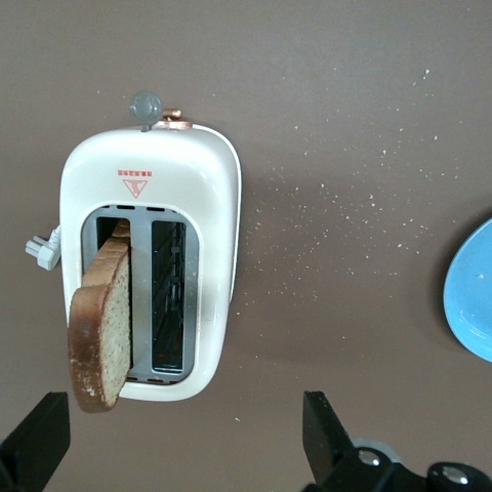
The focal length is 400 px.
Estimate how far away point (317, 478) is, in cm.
12.6
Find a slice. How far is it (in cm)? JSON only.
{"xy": [98, 327], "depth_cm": 23.6}
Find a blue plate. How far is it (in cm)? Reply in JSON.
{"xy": [490, 291], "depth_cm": 43.7}
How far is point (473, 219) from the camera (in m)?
0.423
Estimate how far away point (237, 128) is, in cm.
41.4
